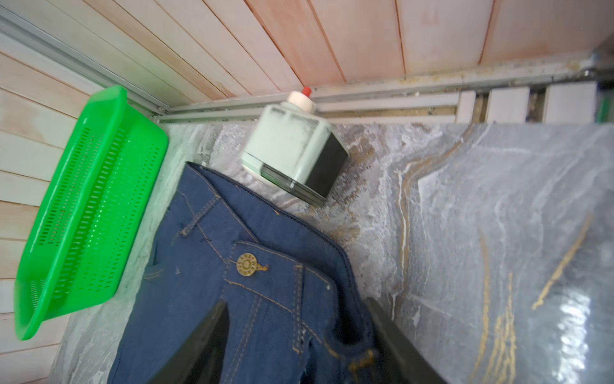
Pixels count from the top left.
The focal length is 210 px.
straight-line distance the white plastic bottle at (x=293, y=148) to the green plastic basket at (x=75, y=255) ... 36.4 cm.
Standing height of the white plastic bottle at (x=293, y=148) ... 5.6 cm.
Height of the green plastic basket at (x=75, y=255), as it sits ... 9.9 cm.
